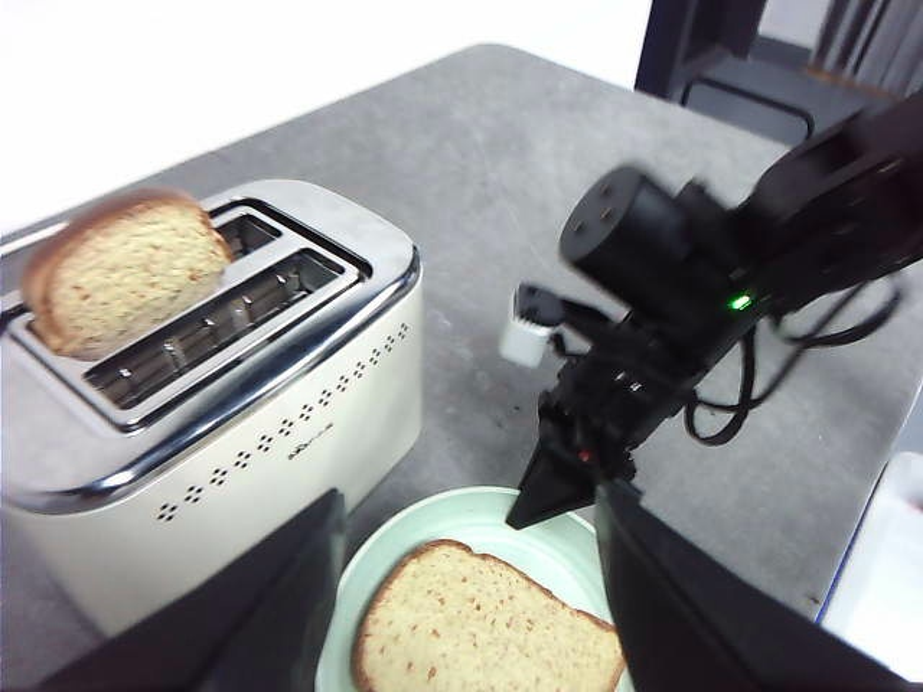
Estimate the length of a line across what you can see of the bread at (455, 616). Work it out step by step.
Physical size ≈ 13.0 cm
Edges: (365, 616), (592, 616)
Size in the image = 592 − 365 = 227 px
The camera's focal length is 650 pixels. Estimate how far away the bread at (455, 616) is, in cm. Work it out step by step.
Depth = focal length × physical size ÷ size in the image = 650 × 13.0 ÷ 227 = 37.2 cm
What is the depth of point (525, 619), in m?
0.38
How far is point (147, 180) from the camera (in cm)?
76.9
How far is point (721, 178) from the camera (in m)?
0.86
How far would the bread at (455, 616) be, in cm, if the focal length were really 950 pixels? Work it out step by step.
Depth = focal length × physical size ÷ size in the image = 950 × 13.0 ÷ 227 = 54.4 cm
